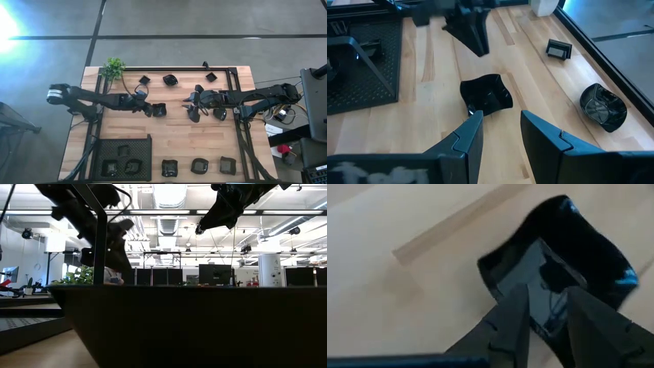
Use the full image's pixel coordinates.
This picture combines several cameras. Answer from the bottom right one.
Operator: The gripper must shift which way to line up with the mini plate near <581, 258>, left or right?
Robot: Right.
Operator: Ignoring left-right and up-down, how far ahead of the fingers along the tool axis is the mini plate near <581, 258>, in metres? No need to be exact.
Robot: 0.10 m.
